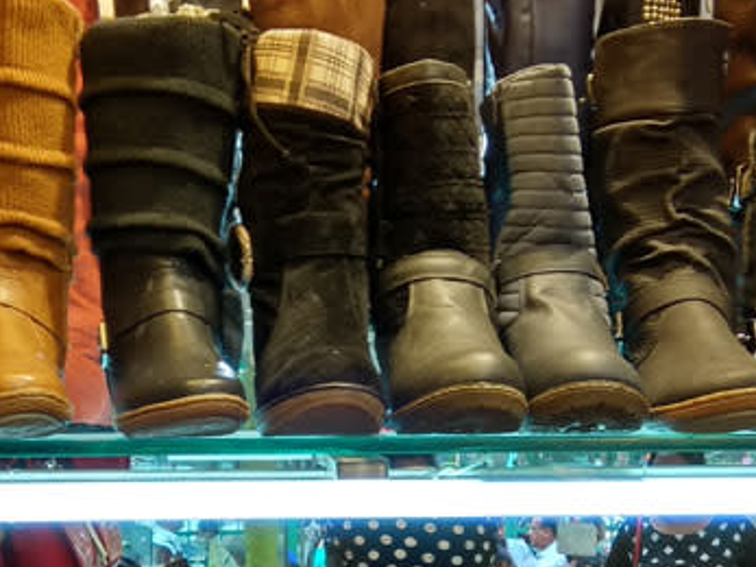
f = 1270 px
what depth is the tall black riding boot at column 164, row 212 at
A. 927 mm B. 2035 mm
A.
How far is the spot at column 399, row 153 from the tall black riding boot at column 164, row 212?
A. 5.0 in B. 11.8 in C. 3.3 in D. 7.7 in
D.
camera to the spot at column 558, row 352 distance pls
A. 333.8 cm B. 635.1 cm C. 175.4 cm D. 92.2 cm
D.
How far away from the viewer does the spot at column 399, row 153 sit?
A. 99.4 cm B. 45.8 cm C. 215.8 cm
A.
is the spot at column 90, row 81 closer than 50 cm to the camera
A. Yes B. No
B.
